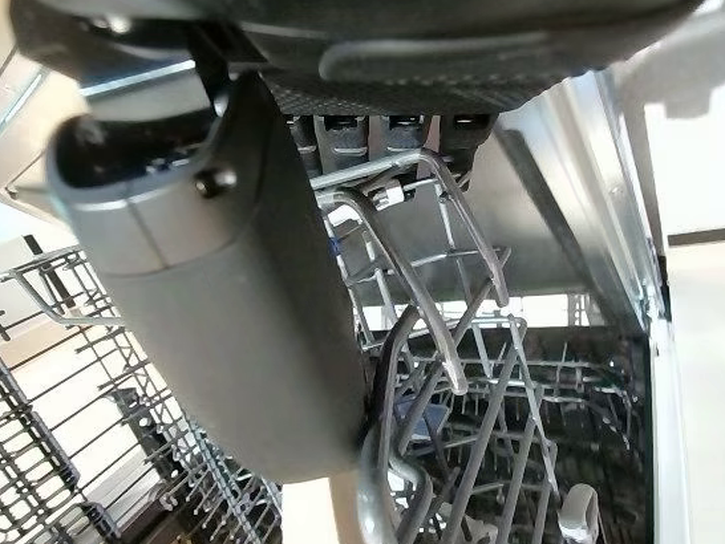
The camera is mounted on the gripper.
**Can you tell how far the spot at (255, 189) is from the camera? Answer in a sentence.**
The range from the camera to the spot at (255, 189) is 5.2cm.

**The spot at (243, 449) is less than 10cm from camera, true? Write 1 for yes and 0 for no.**
1

**how far is it the spot at (243, 449) to the spot at (298, 270)
Answer in a sentence.**
distance from the spot at (243, 449) to the spot at (298, 270) is roughly 4.0cm

**Give the depth of the spot at (298, 270) relative to the camera. Answer in a sentence.**
The distance between the lens and the spot at (298, 270) is 6.0cm.

**The spot at (32, 53) vs the spot at (393, 404), which is nearer the lens? Answer in a sentence.**
The nearer to the camera, of the spot at (32, 53) and the spot at (393, 404), is the spot at (32, 53).

**How much distance lies between the spot at (393, 404) and the spot at (595, 39), point to point? Answer in a sentence.**
The distance from the spot at (393, 404) to the spot at (595, 39) is 7.5cm.

**What's the camera's distance to the spot at (202, 238)? Answer in a sentence.**
From the viewpoint of this photo, the spot at (202, 238) is 5.0cm away.

**Is the spot at (595, 39) nearer than 9.3cm to the camera or not? Write 1 for yes and 0 for no.**
1

